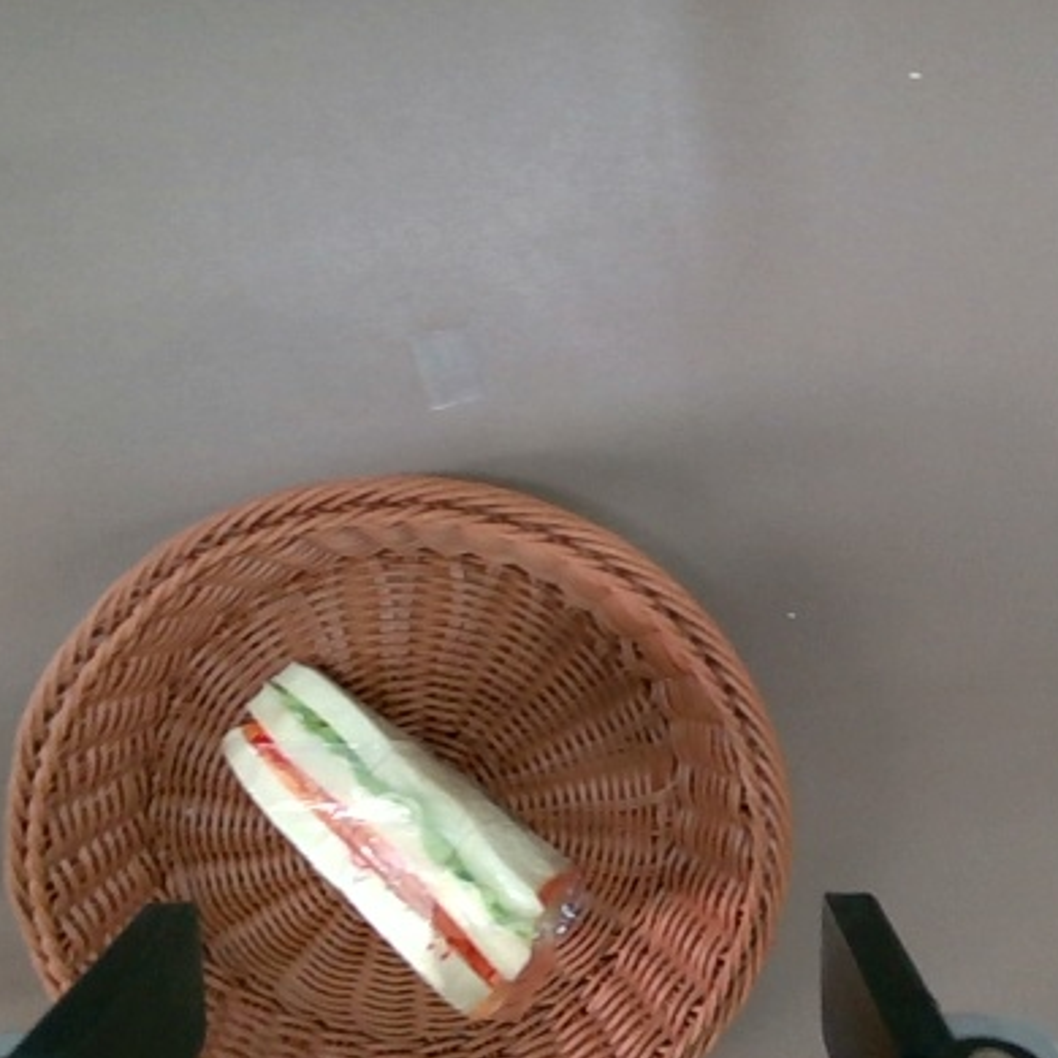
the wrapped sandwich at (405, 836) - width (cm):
5.6
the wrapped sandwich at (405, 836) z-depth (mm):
362
